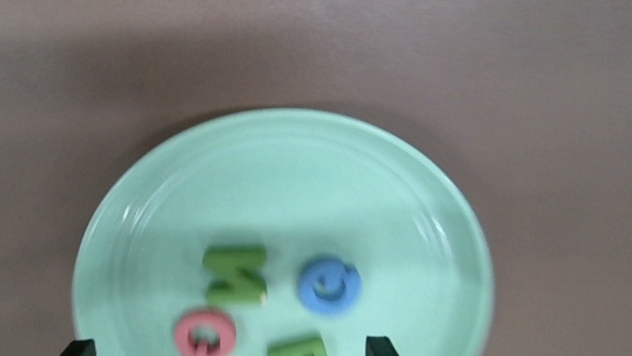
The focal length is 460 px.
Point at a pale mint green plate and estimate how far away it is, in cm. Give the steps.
Position in the image: (282, 165)
Edge pixels: (73, 284), (492, 284)
Size in the image = 492 - 73 = 419 px
Physical size ≈ 19.4 cm
Depth = focal length × physical size / size in the image = 460 × 19.4 / 419 = 21.3 cm
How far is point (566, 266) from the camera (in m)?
0.237
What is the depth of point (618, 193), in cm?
22.4
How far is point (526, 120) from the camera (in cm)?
21.3
